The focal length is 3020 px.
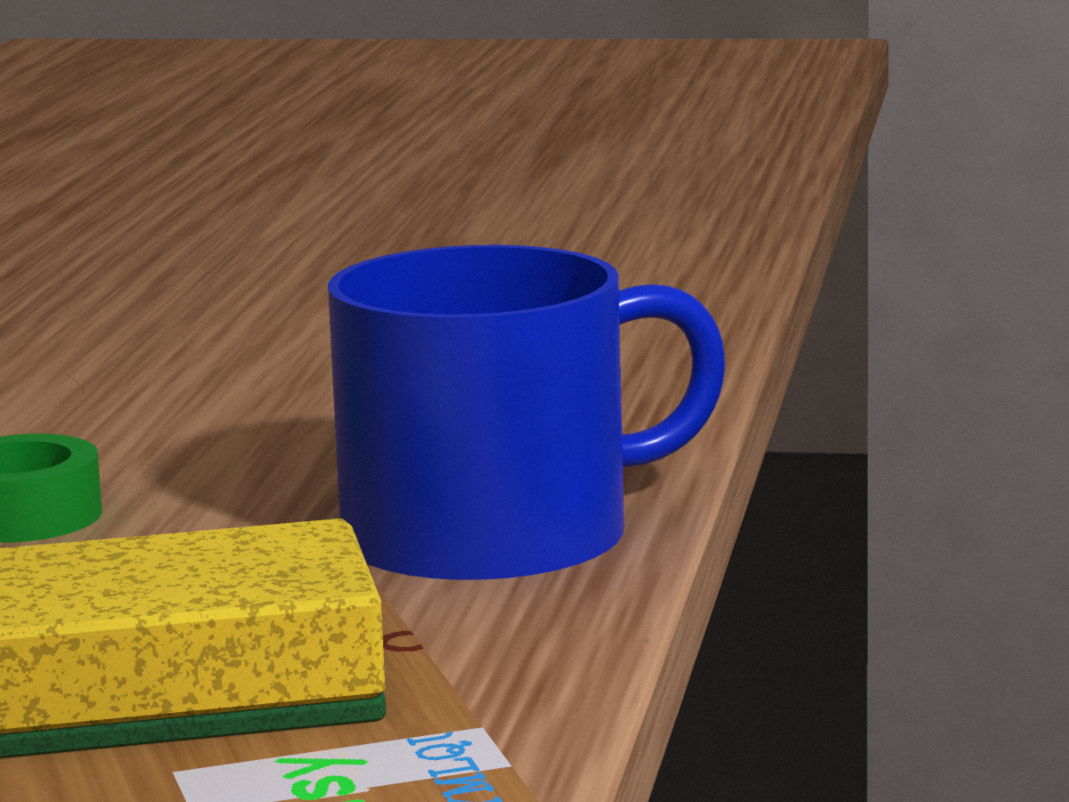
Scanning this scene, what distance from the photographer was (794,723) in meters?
3.143

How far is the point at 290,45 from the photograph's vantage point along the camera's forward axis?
67.47 inches

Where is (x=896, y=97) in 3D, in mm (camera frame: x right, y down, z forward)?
(281, -235, 2343)

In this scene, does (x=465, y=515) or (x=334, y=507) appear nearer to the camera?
(x=465, y=515)

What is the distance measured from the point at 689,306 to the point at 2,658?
256 mm

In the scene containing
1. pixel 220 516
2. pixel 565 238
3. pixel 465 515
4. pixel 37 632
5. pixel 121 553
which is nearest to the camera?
pixel 37 632

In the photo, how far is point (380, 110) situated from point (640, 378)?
1.672 ft

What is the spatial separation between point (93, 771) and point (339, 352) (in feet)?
0.573

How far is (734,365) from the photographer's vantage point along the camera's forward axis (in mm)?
1056

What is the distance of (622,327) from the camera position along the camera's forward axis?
1.109 meters

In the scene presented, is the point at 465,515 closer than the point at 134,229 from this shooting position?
Yes

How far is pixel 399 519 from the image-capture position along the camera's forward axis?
856 millimetres

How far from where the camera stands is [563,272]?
0.901m

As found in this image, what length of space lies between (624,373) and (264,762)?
0.347 m

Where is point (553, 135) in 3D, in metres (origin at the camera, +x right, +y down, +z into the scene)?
(0.009, -0.127, 1.447)

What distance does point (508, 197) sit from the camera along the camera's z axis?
1.322 m

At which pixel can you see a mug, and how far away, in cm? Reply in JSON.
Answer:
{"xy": [495, 405], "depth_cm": 84.0}

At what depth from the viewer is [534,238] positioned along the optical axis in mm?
1247
